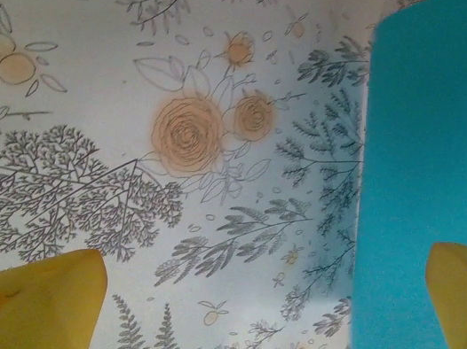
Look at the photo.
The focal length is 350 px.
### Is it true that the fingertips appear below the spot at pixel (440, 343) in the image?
No.

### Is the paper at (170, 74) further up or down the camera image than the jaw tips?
The paper at (170, 74) is further up in the camera image.

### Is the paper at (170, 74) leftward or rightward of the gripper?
I'm going with left.

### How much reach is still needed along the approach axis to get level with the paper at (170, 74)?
Close to 9.6 cm.

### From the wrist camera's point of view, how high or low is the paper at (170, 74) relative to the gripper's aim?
Looks like 2.5 cm up.

